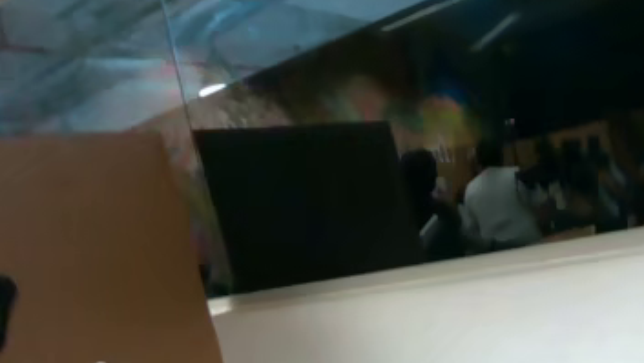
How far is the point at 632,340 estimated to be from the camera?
0.775 m

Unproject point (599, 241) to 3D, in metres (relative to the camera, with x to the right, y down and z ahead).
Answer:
(0.399, 0.087, 0.802)

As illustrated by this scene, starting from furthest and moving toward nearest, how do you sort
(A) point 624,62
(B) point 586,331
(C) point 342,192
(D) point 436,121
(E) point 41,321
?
(C) point 342,192 > (D) point 436,121 > (E) point 41,321 > (A) point 624,62 > (B) point 586,331

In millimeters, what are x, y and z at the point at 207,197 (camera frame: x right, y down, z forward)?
(-249, 37, 1388)

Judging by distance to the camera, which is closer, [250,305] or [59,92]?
[250,305]

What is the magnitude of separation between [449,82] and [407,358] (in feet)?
1.743

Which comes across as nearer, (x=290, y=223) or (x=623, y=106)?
(x=623, y=106)

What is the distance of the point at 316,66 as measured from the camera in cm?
134.7

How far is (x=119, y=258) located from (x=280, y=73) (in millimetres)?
533

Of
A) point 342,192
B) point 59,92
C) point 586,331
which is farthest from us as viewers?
point 59,92

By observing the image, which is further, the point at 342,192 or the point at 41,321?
the point at 342,192

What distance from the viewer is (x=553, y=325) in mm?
845

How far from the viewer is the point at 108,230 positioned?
1.196 metres

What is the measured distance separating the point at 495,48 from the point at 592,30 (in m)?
0.184

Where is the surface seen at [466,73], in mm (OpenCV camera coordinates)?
(282, -210, 1126)

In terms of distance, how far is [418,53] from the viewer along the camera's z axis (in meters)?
1.188

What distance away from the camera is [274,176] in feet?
4.451

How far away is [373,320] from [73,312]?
52.1cm

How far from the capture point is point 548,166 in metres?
1.027

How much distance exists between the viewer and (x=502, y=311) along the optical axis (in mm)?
897

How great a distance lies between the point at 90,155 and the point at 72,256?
0.196m

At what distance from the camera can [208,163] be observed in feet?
4.526

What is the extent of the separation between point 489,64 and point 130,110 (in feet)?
3.368
